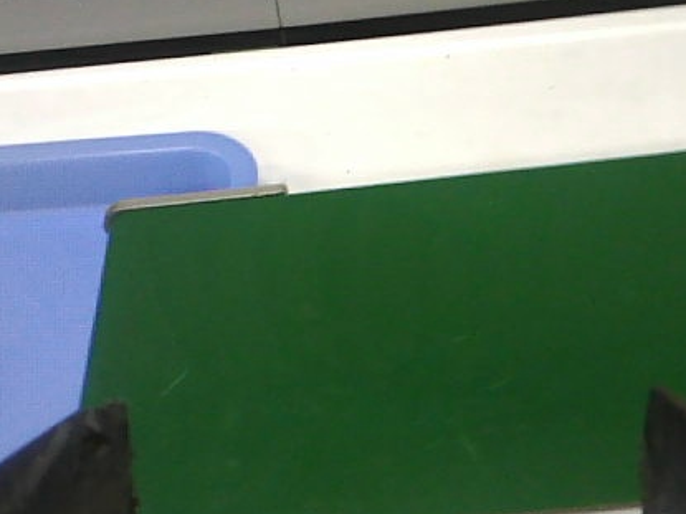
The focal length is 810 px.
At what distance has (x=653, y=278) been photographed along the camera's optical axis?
30.2cm

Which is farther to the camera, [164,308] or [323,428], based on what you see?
[164,308]

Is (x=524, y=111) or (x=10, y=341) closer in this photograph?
(x=10, y=341)

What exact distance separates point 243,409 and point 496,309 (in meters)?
0.099

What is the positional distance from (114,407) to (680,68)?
443 mm

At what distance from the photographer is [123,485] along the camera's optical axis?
0.335 feet

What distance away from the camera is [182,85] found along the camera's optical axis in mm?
498

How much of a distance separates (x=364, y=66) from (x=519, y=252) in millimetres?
217

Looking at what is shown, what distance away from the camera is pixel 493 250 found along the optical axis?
1.039ft

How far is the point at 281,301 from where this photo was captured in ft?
1.027

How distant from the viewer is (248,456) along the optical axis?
10.82 inches

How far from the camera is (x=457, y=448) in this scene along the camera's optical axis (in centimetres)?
26.8

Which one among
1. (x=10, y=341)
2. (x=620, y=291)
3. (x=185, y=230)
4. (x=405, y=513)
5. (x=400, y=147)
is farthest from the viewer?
(x=400, y=147)

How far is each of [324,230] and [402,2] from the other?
0.742 feet

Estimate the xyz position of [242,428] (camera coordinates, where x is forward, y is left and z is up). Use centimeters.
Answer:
(28.2, 3.5, -5.9)

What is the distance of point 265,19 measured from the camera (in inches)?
20.03

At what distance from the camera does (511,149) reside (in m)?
0.439

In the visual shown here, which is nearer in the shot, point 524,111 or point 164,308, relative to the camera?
point 164,308

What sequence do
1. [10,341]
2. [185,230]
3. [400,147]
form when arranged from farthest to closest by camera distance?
[400,147] → [10,341] → [185,230]

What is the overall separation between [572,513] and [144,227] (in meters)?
0.202

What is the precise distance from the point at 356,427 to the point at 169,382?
7.2 centimetres

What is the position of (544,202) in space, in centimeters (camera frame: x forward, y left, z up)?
(32.9, -8.3, 2.2)

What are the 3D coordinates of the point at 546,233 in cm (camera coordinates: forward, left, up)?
(31.9, -8.1, 0.9)
